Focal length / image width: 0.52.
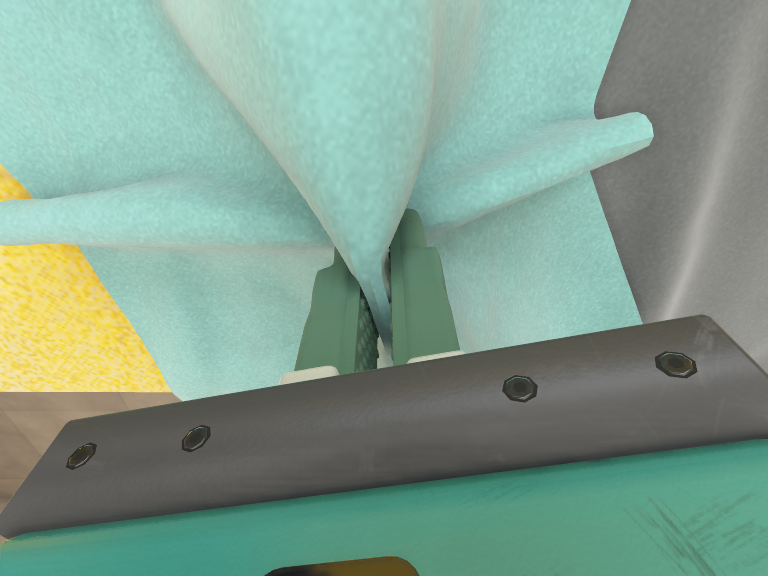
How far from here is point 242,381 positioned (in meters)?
0.28

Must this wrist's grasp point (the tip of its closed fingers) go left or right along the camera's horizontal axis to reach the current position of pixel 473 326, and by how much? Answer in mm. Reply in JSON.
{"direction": "right", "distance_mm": 39}

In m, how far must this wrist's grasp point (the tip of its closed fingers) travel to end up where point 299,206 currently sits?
0.04

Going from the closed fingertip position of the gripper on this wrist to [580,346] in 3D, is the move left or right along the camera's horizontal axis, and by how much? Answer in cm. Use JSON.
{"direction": "right", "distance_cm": 3.0}

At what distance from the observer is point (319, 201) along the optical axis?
0.10m

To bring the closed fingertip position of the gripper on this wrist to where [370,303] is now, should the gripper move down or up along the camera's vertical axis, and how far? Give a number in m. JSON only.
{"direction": "down", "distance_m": 0.022}

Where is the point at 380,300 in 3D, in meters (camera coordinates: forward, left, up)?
(0.108, 0.001, -0.003)

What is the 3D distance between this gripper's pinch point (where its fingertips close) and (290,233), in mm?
36

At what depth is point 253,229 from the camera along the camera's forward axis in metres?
0.16

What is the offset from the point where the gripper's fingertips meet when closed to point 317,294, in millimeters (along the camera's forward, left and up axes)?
(-39, 18, -20)

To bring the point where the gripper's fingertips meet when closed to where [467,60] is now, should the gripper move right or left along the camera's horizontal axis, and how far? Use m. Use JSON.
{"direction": "right", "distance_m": 0.030}

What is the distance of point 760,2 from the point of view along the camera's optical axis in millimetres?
157

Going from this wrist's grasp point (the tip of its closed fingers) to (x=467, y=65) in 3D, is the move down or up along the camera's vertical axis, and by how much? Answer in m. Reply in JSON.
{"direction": "up", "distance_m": 0.061}

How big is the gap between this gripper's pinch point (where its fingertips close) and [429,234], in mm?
18

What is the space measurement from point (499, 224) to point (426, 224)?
0.06m

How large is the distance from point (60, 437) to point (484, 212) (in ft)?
0.44

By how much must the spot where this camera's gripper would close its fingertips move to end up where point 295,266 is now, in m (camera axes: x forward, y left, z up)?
(0.053, 0.044, -0.008)

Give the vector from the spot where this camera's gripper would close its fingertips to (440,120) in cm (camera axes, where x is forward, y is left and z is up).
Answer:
(-0.6, -2.0, 4.1)

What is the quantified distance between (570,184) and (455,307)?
0.298 feet

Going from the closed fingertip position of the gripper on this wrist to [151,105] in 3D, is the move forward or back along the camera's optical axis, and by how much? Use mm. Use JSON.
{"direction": "forward", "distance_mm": 22}
